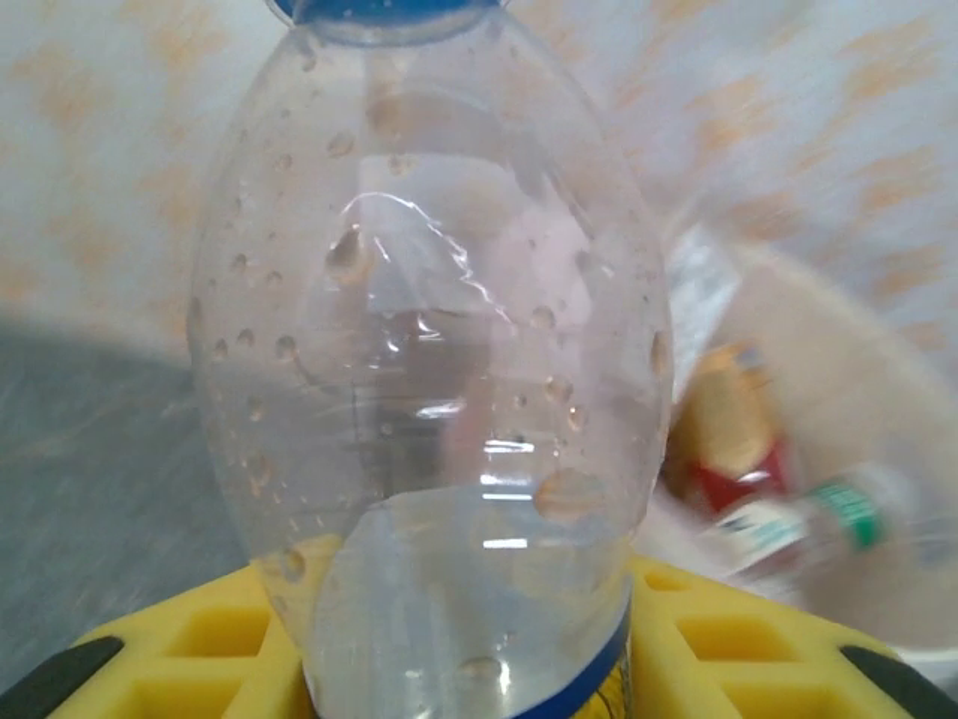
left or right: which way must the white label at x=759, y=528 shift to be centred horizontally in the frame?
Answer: left
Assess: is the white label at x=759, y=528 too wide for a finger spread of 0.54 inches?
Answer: Yep
